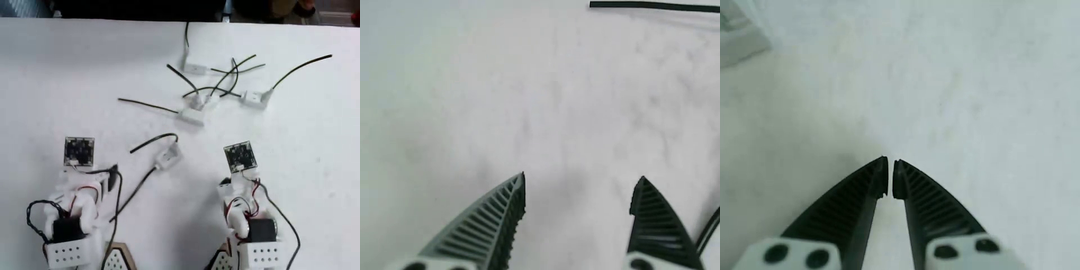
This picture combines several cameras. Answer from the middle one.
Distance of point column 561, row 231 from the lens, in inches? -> around 5.5 in
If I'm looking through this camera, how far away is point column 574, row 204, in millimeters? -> around 142 mm
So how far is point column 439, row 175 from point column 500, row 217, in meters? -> around 0.071 m
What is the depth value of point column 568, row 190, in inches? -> around 5.7 in
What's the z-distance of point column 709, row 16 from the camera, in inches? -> around 6.6 in
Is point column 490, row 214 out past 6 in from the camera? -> no
